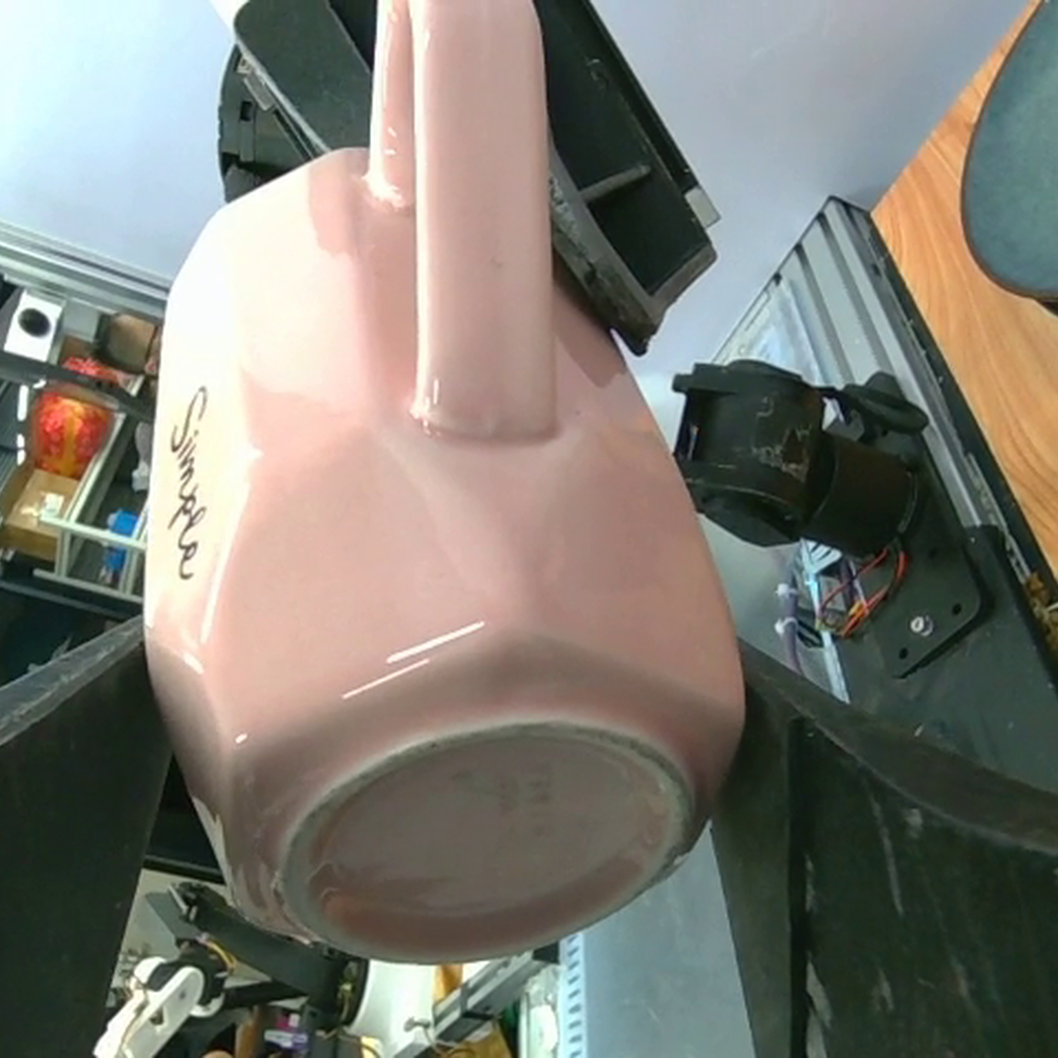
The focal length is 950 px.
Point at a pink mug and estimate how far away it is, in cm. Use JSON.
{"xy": [444, 660], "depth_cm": 8.7}
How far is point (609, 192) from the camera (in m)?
0.196
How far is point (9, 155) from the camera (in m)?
0.755
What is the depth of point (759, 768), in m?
0.107
